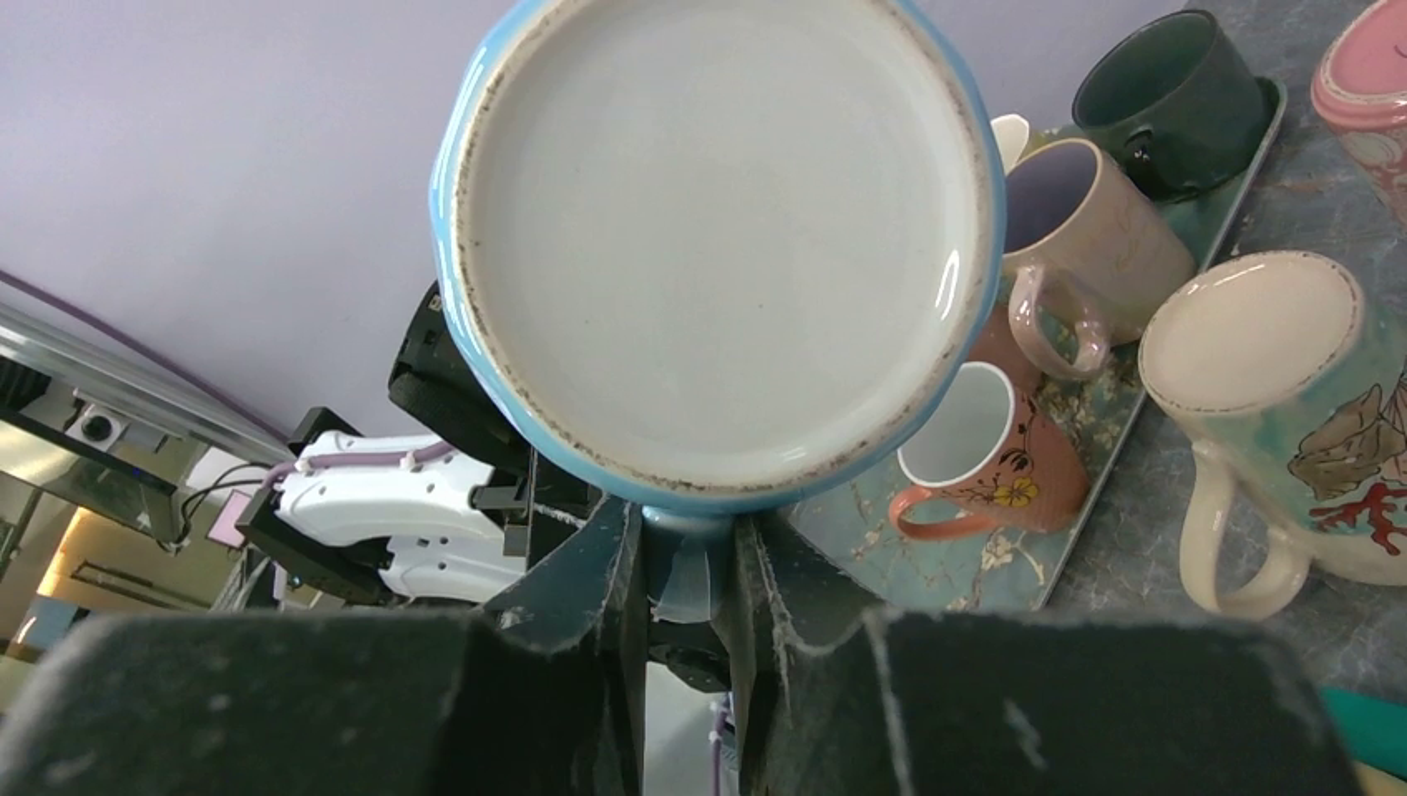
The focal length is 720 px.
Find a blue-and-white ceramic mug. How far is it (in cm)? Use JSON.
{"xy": [715, 186], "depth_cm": 9.3}
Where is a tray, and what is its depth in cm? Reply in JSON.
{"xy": [984, 572], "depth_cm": 47.3}
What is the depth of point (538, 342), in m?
0.10
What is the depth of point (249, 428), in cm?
73.0
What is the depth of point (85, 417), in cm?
67.3
